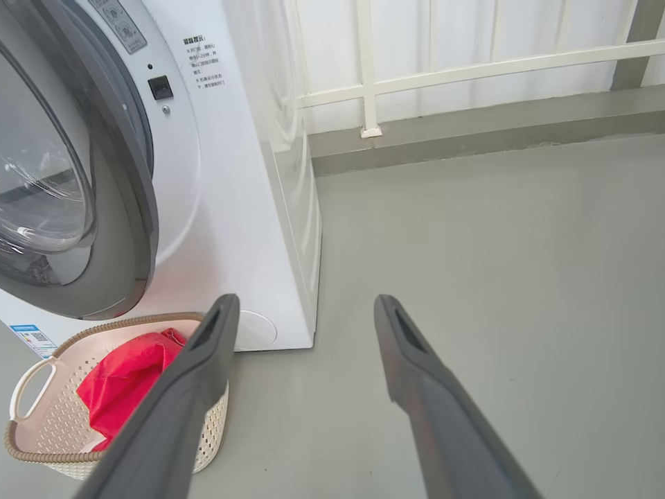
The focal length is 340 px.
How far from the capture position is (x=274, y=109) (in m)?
0.48

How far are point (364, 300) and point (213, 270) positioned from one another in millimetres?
342

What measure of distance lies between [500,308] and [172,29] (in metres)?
0.66

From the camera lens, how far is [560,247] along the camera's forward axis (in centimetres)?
78.0

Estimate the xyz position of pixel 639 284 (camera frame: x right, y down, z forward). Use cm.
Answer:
(56.2, 6.5, 66.7)

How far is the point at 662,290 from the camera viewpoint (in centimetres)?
64.9

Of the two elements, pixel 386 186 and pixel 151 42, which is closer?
pixel 151 42

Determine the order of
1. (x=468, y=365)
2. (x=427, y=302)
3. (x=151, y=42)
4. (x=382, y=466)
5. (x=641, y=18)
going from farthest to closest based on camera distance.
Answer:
(x=641, y=18)
(x=427, y=302)
(x=468, y=365)
(x=382, y=466)
(x=151, y=42)

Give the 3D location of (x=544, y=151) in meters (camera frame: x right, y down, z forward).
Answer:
(0.664, -0.307, 1.171)

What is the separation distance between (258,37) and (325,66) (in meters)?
0.92

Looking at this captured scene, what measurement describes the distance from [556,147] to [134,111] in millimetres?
1243

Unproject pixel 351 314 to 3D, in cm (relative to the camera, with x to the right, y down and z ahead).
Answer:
(3.7, 13.4, 69.4)

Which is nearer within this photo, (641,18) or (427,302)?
(427,302)

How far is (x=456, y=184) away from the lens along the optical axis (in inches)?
42.25

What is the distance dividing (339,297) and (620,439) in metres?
0.49

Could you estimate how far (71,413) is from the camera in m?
0.49

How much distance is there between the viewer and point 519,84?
135.1 cm

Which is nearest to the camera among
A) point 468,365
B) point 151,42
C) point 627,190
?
point 151,42

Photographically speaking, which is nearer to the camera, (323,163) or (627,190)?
(627,190)

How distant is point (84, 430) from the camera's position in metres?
0.50

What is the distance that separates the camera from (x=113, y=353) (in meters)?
0.51

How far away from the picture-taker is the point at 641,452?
1.430 feet

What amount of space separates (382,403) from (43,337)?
2.177 ft
